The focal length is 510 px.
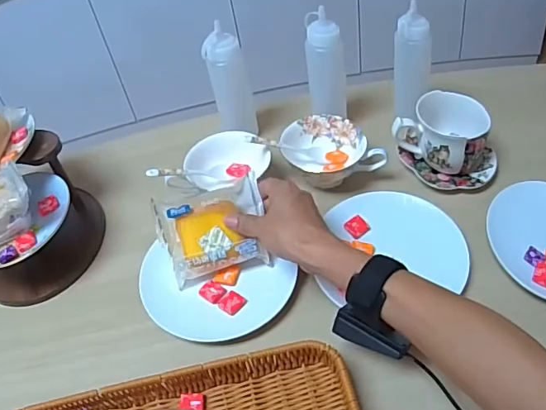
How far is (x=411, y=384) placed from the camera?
42.6cm

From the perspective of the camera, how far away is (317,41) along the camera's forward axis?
611mm

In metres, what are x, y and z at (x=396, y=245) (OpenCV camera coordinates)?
(0.134, 0.041, 0.541)

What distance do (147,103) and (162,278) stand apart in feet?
4.828

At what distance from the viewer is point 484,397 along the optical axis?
304mm

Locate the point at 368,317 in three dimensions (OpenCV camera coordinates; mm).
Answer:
(78, 88, 396)

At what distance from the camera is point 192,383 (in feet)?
1.508

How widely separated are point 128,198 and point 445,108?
1.438 ft

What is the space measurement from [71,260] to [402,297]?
1.354 feet

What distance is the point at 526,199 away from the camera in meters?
0.561

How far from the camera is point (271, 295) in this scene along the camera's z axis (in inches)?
20.52

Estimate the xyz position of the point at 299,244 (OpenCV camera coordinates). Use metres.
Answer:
(0.023, 0.034, 0.446)

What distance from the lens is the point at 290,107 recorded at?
2.471 feet

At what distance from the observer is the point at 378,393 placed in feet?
1.436

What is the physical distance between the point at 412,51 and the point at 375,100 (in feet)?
0.395

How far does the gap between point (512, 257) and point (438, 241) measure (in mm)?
92

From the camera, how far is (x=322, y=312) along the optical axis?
51.7 cm
